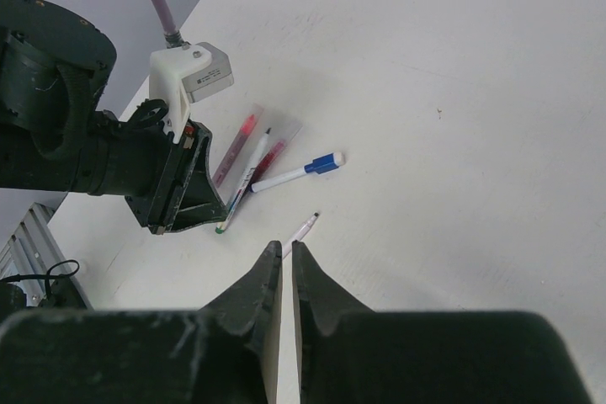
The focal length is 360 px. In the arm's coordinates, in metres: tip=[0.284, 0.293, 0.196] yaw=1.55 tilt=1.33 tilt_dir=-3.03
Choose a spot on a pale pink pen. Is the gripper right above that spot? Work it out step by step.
Pale pink pen: pixel (249, 124)
Going straight down, the gripper lands at: (399, 306)
Error right in the picture ≈ -0.151 m
Error up in the picture ≈ 0.227 m
Picture right, in the arm's axes = (cos(yaw), sin(yaw)) = (cos(1.55), sin(1.55)) = (0.021, 1.000)
Picture up, in the arm's axes = (-sin(yaw), cos(yaw)) = (-1.000, 0.021)
Move = error right * picture right + error up * picture up = -0.151 * (0.021, 1.000) + 0.227 * (-1.000, 0.021) = (-0.230, -0.146) m
New position = tip + move = (0.284, 0.293) + (-0.230, -0.146) = (0.054, 0.147) m
Distance to move = sqrt((-0.230)^2 + (-0.146)^2) = 0.272 m
Lined up (within 0.02 m)? 0.272 >= 0.02, so no
